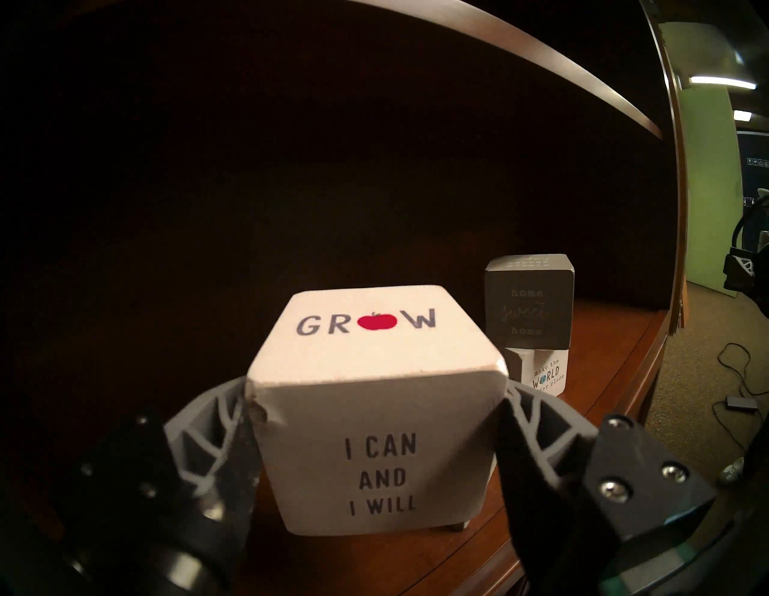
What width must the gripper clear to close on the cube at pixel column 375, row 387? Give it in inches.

3.0 inches

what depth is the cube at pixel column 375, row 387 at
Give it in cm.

8.4 centimeters

